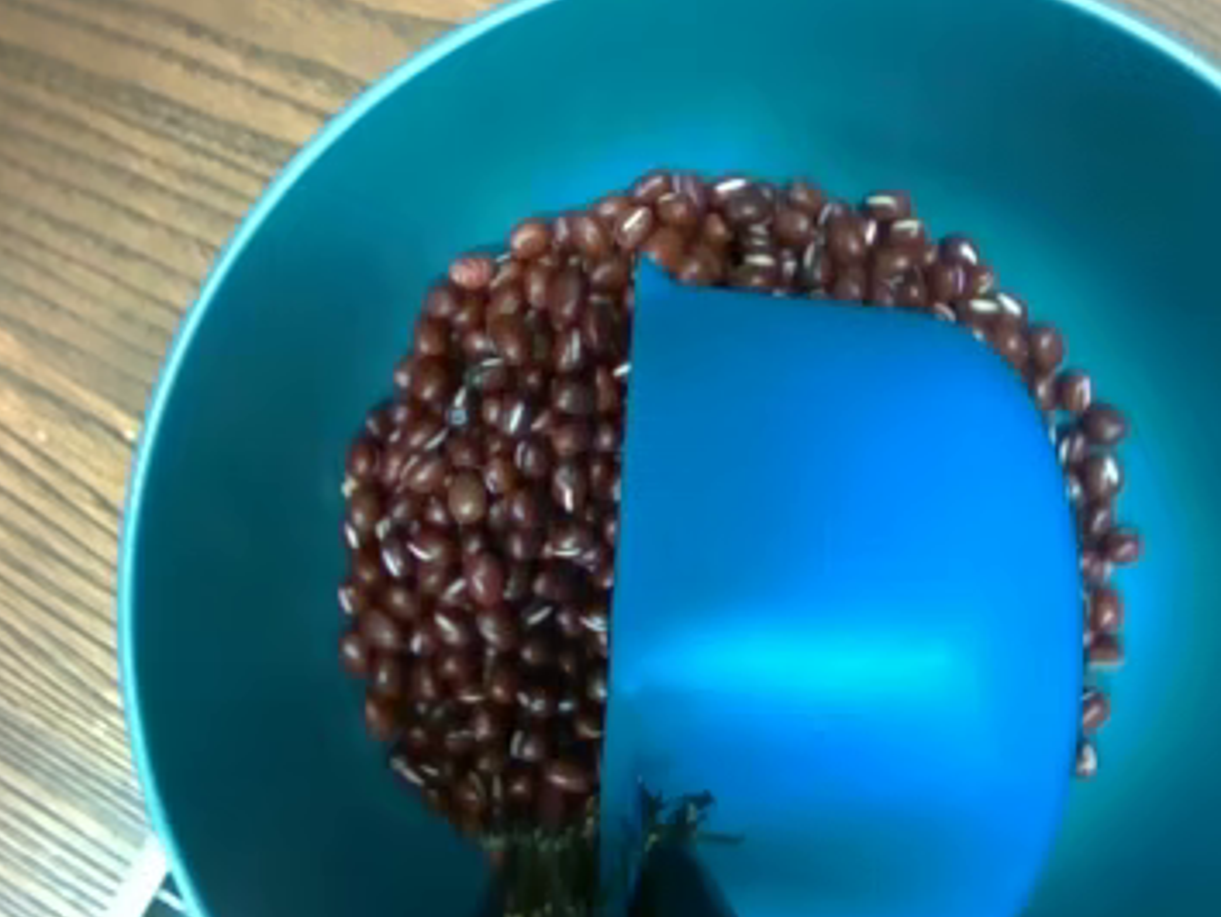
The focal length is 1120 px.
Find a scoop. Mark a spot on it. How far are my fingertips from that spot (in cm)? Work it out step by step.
Where the fingertips would meet: at (629, 884), depth ≈ 9.5 cm
Scoop: at (843, 594), depth ≈ 10.2 cm
Ahead = object depth - fingertip depth = 10.2 - 9.5 = 0.7 cm
Right of the fingertips ≈ 1.9 cm
Down from the fingertips ≈ -2.4 cm
Straight-line distance = √(ahead² + right² + down²) = √(0.7² + 1.9² + (-2.4)²) = 3.1 cm
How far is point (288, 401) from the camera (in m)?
0.161
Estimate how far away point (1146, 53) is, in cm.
13.0
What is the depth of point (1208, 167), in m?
0.138
